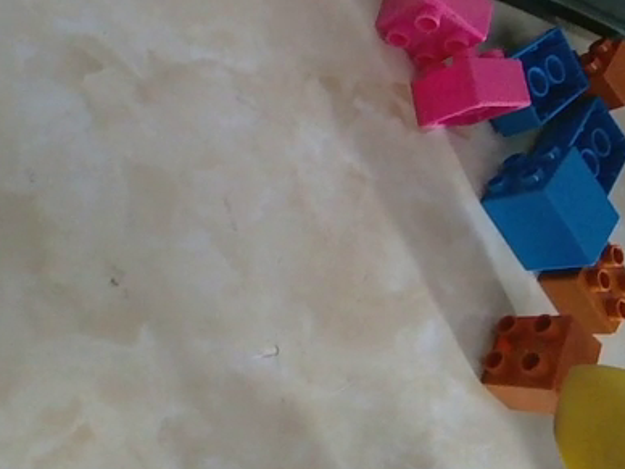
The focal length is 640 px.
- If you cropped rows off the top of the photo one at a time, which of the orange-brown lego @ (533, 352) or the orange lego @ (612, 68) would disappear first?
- the orange lego
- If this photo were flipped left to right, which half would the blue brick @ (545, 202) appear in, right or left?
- left
